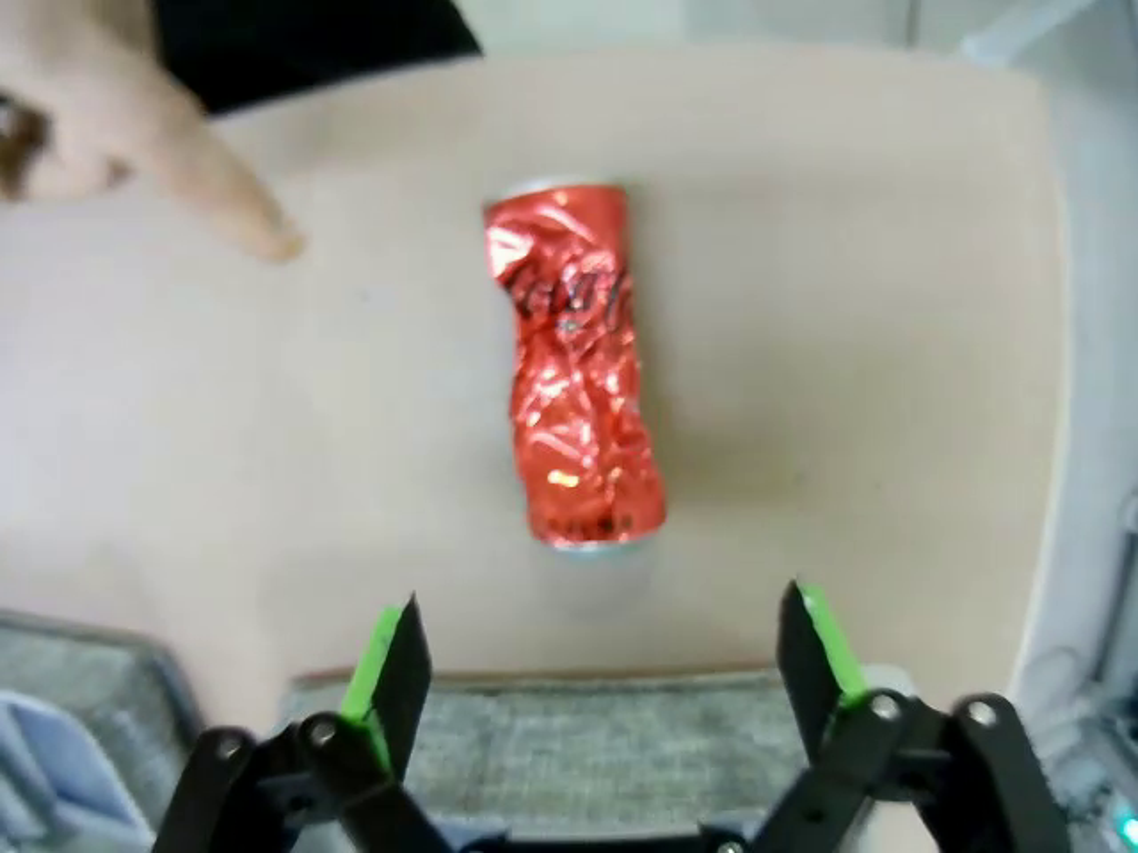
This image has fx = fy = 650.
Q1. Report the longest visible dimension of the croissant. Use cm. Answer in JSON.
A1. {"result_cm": null}

